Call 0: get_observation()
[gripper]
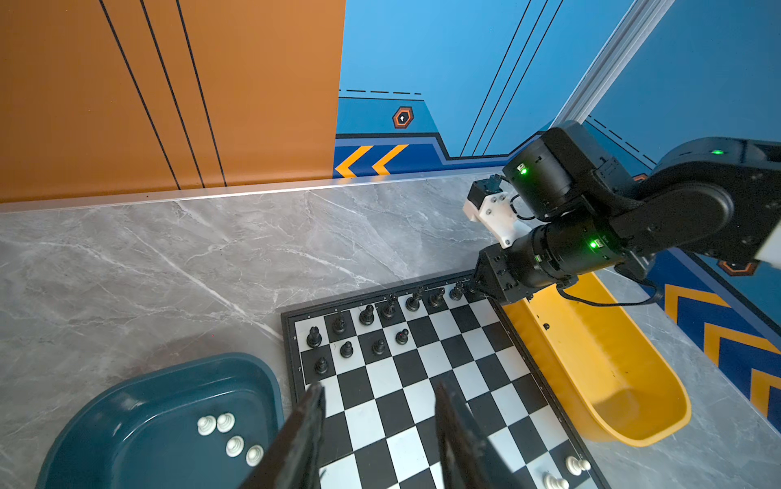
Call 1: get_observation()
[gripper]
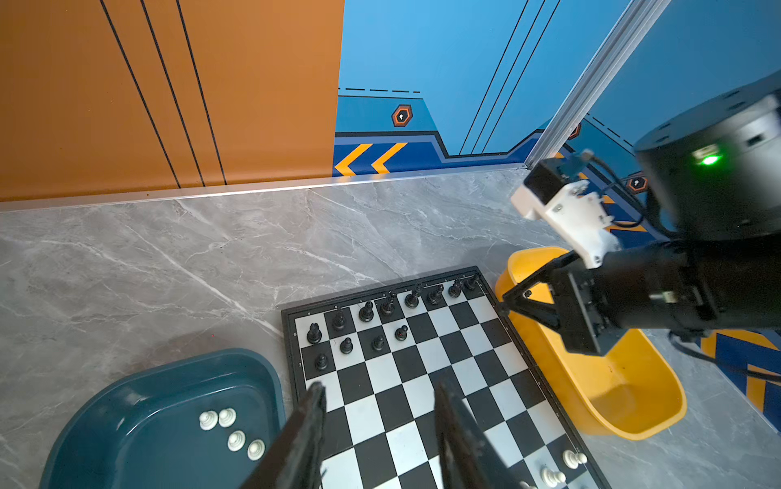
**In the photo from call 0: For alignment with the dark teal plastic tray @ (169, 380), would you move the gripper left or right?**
Left

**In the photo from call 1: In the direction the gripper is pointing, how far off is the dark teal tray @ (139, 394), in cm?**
Approximately 10.8 centimetres

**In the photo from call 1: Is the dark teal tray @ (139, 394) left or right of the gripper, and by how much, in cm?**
Left by 22.3 centimetres

